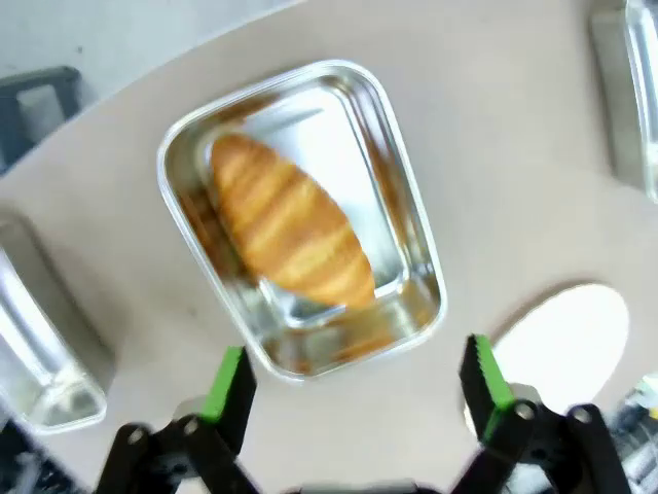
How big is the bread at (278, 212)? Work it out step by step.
Real size ≈ 12.9 cm
Opposite edges: (234, 133), (332, 306)
Size in the image = √((332 - 234)² + (306 - 133)²) = 199 px
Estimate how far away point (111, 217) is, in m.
0.239
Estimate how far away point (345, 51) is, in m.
0.216
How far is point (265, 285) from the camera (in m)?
0.271
